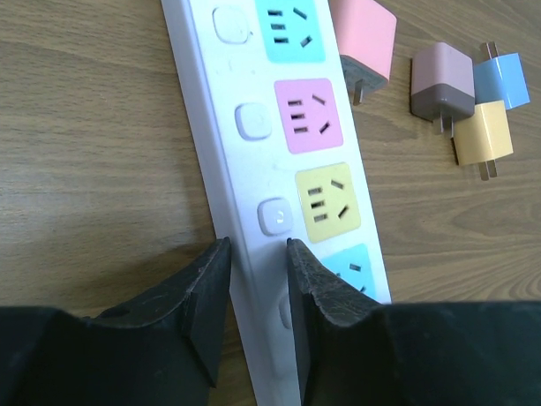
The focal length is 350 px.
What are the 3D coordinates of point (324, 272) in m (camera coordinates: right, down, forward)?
(0.016, 0.020, 0.102)

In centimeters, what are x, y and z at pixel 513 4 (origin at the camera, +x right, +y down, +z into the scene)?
(24.0, -19.6, 34.0)

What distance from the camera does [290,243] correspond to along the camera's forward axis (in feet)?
0.446

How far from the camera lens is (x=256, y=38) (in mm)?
151

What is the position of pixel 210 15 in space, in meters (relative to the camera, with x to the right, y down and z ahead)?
(-0.025, -0.077, 0.142)

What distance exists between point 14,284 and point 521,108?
0.413 meters

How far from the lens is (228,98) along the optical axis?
0.143 meters

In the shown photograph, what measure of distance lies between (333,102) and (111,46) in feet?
0.338

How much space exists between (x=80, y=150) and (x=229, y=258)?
75mm

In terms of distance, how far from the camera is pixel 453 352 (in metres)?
0.031

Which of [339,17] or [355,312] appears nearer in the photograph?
[355,312]

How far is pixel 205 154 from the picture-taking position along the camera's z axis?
150 mm

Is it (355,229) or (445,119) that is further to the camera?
(445,119)

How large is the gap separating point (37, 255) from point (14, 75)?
69 mm

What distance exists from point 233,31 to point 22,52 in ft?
0.271

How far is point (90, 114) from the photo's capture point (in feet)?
0.471

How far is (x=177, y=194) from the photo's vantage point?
0.521 ft

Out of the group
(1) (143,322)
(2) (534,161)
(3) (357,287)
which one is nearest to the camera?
(1) (143,322)

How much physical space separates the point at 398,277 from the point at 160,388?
0.642 ft

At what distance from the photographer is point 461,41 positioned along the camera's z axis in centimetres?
28.8

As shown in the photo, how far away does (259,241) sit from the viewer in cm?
14.4

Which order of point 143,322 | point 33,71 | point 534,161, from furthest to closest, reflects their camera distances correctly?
point 534,161 > point 33,71 > point 143,322

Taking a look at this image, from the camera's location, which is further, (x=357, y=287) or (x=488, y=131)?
(x=488, y=131)
